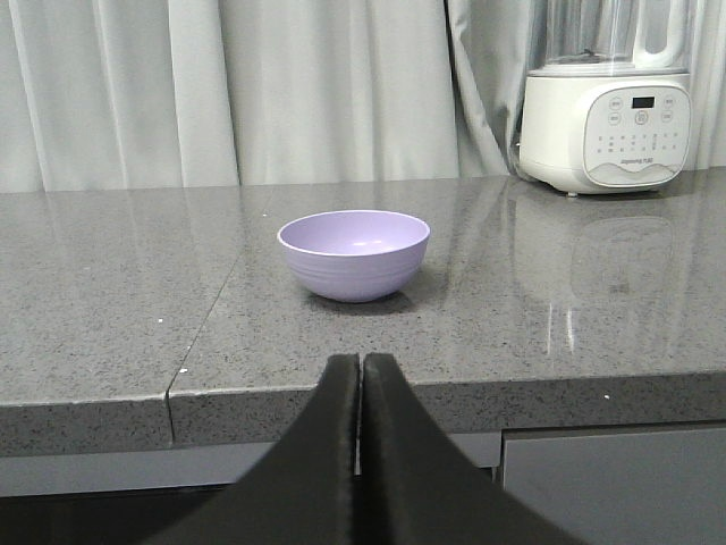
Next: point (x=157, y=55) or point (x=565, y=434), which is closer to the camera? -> point (x=565, y=434)
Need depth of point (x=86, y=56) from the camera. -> 91.5 cm
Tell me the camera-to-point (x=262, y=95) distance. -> 95.0 cm
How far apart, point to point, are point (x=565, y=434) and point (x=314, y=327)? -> 20.0 cm
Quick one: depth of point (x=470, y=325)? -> 44.7 cm
